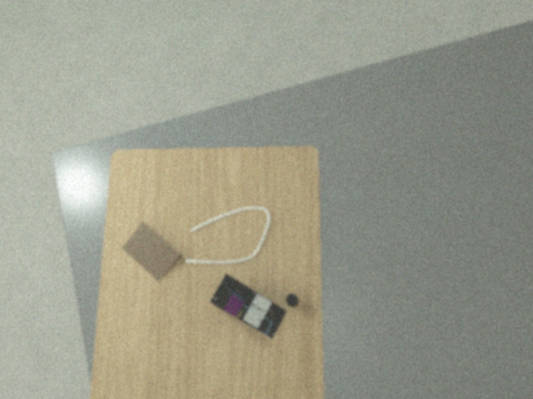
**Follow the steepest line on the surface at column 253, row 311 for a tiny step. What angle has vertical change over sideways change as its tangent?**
About 36°

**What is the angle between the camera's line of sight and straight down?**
About 16°

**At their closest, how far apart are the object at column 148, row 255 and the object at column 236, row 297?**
About 102 mm

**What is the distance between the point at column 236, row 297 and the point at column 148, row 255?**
About 196 mm

